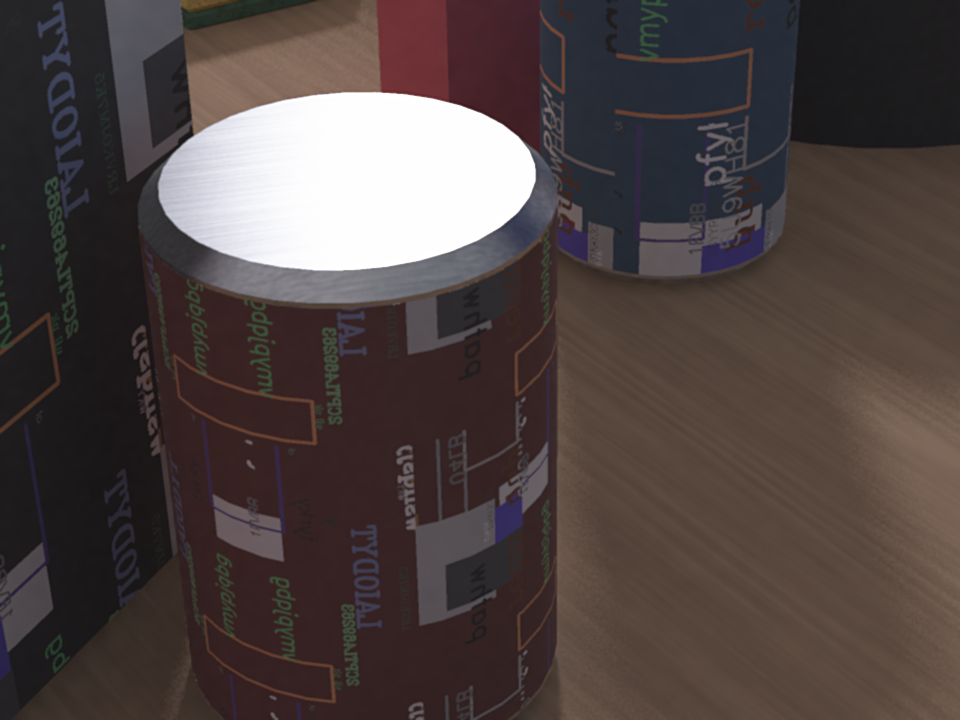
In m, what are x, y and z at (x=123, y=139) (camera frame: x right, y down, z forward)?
(-0.068, -0.042, 0.402)

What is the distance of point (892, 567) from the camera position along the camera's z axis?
1.475 feet

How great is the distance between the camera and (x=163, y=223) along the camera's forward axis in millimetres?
358

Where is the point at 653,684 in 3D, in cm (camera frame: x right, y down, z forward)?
(3.5, 6.5, 42.0)

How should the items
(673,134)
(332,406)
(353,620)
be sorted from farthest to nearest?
(673,134) → (353,620) → (332,406)

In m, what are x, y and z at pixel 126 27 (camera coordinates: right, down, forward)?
(-0.066, -0.062, 0.394)

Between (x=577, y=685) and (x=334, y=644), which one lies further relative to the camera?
(x=577, y=685)

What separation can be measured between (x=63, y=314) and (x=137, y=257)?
0.96 inches

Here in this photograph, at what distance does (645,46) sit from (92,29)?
16.9cm

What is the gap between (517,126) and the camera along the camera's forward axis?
0.595 m

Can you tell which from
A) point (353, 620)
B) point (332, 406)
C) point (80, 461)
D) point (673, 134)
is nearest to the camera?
point (332, 406)

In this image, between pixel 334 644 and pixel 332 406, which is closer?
pixel 332 406

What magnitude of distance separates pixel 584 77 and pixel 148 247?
0.627 ft

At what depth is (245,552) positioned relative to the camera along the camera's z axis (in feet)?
1.230

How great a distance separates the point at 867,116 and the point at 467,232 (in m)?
0.285

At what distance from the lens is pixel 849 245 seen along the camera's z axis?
0.566 meters

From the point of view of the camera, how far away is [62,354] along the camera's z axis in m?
0.400

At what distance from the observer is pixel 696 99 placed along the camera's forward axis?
0.517 m

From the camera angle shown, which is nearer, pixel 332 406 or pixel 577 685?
pixel 332 406

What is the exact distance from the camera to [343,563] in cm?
36.9

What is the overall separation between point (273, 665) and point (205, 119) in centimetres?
28.5

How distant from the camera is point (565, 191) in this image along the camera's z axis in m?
0.546

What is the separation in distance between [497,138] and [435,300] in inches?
1.89
